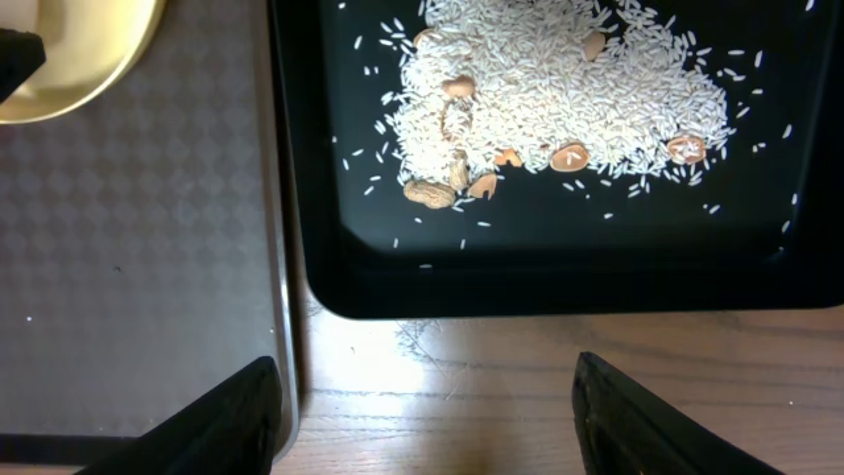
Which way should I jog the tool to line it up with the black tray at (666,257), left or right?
Right, as far as I can tell.
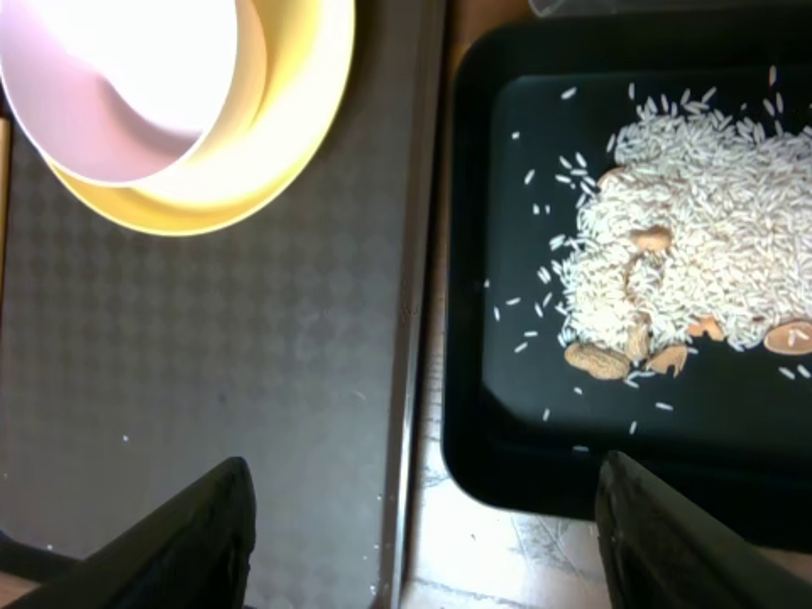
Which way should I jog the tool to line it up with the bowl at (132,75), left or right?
Left, as far as I can tell.
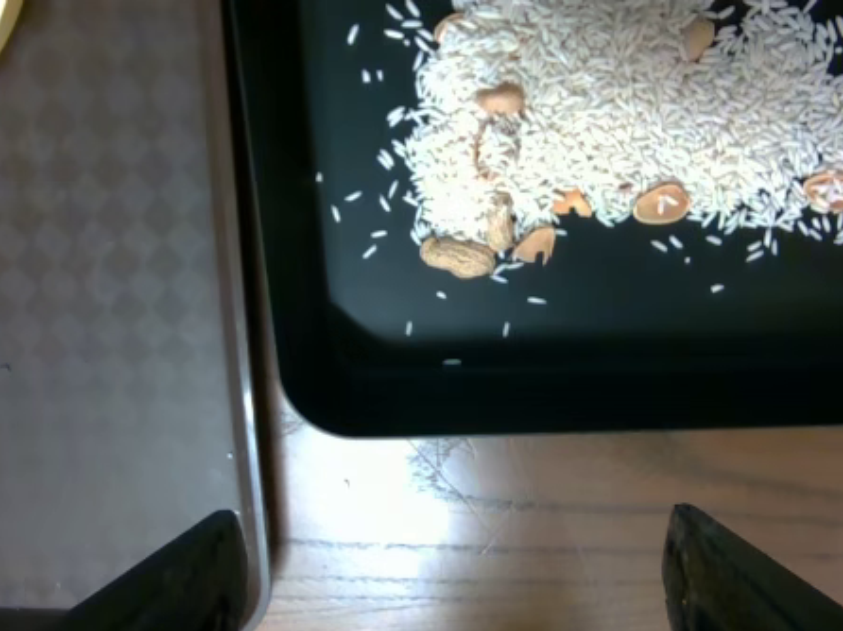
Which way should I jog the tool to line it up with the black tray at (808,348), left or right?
Right, as far as I can tell.
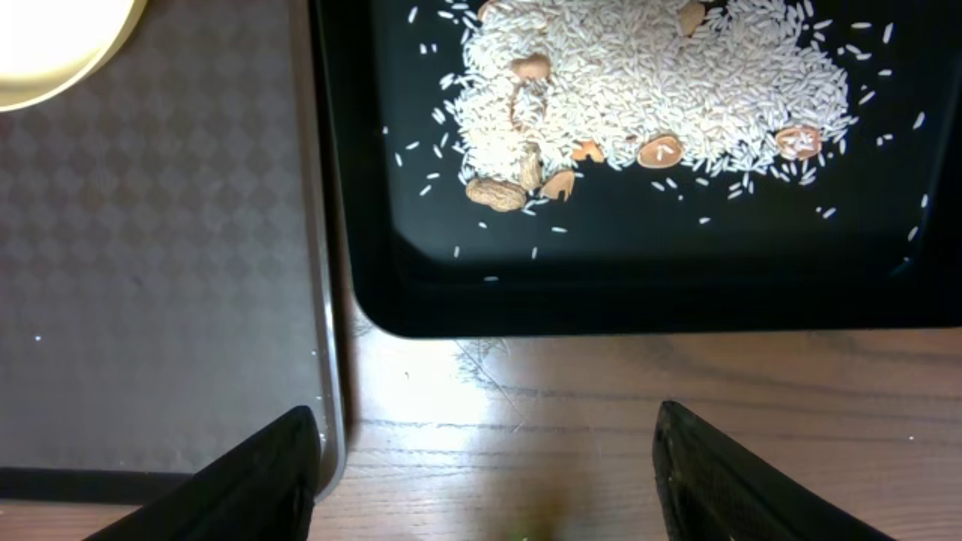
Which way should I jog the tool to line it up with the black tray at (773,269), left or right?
Right, as far as I can tell.
